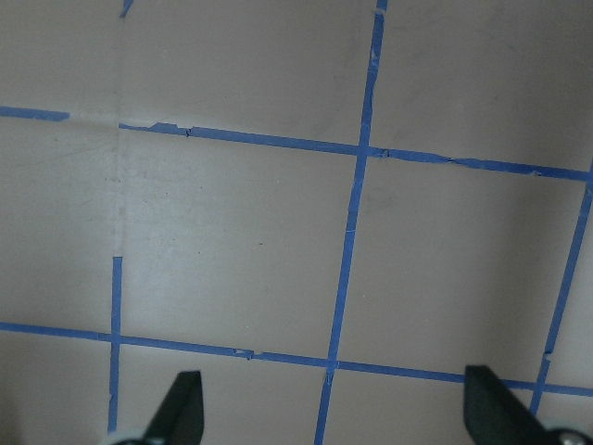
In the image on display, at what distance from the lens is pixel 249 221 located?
460mm

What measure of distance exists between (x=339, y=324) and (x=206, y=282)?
0.155 metres

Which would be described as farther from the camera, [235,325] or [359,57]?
[235,325]

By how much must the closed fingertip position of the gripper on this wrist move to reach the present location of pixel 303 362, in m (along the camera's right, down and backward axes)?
(-0.006, 0.101, -0.331)

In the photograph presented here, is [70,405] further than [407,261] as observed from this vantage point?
Yes

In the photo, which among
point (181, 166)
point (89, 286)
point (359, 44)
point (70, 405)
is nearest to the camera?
point (359, 44)

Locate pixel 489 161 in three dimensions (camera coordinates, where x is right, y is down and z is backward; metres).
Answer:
(0.196, -0.062, -0.441)

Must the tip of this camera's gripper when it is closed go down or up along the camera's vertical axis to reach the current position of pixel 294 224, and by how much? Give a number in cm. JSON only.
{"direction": "up", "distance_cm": 5.5}

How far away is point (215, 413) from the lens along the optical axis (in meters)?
0.507

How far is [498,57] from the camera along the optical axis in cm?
42.0

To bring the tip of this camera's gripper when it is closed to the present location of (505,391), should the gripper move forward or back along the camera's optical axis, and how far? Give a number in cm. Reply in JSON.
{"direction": "back", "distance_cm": 3.5}

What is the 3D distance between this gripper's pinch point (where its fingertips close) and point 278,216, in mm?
306

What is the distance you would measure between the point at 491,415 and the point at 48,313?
49.8 cm

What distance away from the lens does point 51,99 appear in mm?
439

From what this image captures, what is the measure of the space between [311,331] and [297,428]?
0.125 meters

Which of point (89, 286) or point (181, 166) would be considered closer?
point (181, 166)

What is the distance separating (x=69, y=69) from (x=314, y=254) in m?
0.314

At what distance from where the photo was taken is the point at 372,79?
1.404ft

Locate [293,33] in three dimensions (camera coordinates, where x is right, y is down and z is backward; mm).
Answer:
(-5, -184, -421)

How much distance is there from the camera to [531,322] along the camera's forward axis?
1.558 ft

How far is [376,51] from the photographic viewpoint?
1.385ft

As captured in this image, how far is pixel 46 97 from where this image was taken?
0.438 meters

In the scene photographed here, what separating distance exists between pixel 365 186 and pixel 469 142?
0.371 ft

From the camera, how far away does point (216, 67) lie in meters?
0.429

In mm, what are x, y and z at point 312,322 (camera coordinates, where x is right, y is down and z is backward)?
(16, 111, -481)

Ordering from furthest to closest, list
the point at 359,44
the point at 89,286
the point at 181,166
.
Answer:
the point at 89,286, the point at 181,166, the point at 359,44

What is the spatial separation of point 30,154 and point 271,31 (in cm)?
28.1
